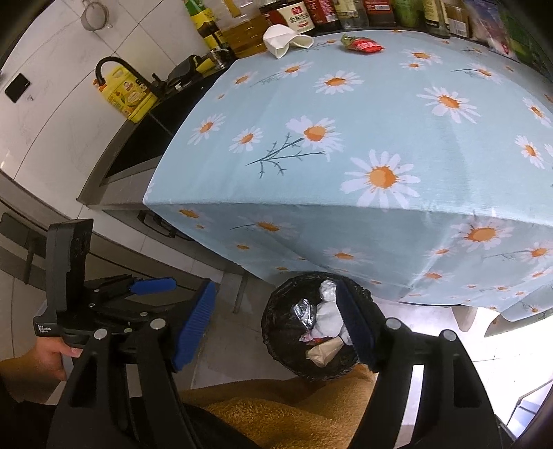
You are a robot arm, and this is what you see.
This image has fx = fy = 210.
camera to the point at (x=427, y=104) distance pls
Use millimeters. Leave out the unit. 135
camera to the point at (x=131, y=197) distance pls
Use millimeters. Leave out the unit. 299
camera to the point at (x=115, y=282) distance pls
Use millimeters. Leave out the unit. 201
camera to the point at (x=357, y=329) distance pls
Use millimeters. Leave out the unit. 80
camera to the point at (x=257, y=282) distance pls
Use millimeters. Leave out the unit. 1102
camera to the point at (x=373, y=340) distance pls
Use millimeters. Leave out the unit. 67
